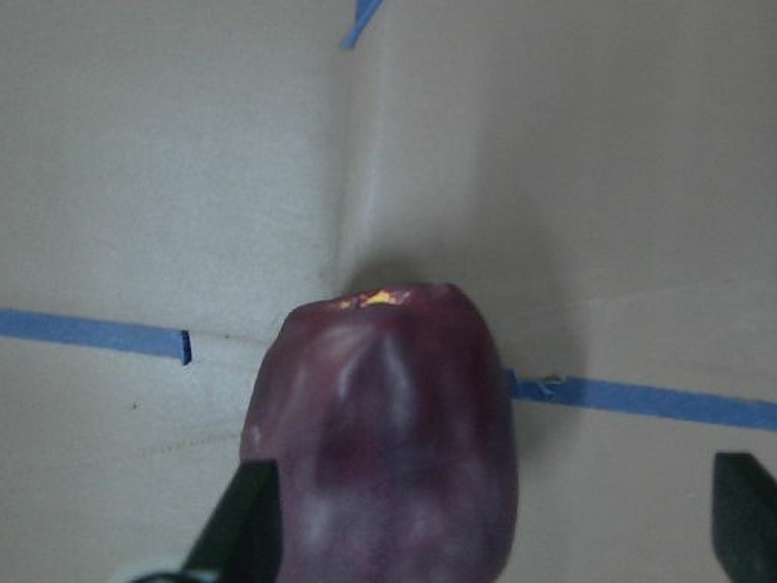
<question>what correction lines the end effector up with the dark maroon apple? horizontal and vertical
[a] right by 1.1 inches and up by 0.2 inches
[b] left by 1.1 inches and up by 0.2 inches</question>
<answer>b</answer>
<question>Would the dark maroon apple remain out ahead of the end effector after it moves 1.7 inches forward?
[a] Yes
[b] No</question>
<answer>b</answer>
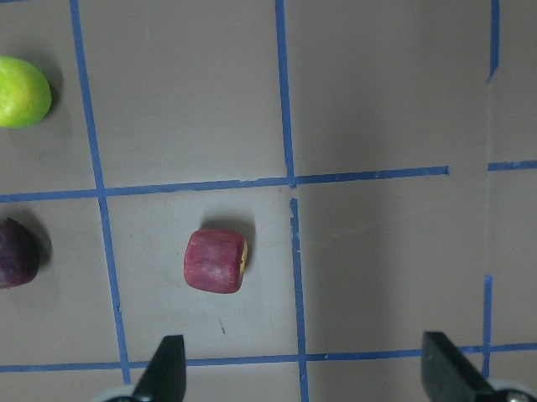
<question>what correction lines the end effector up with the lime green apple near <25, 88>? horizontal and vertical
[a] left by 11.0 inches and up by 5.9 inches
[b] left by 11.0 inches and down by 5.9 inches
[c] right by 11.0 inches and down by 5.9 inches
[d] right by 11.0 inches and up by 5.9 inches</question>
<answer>a</answer>
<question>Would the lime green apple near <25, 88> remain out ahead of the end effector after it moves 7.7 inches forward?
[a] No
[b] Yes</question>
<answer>b</answer>
